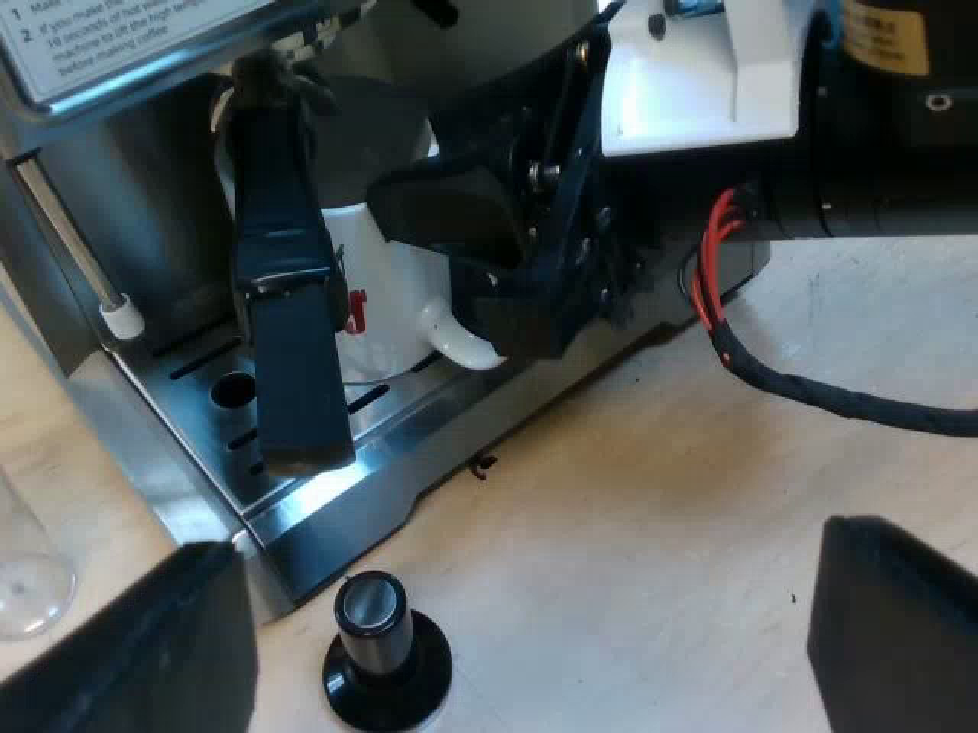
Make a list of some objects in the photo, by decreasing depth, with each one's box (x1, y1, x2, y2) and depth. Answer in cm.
clear glass cup: [0, 469, 76, 640]; 36.4 cm
silver espresso machine: [0, 0, 709, 620]; 35.9 cm
white mug: [322, 203, 506, 383]; 35.0 cm
black portafilter: [322, 571, 452, 733]; 33.1 cm

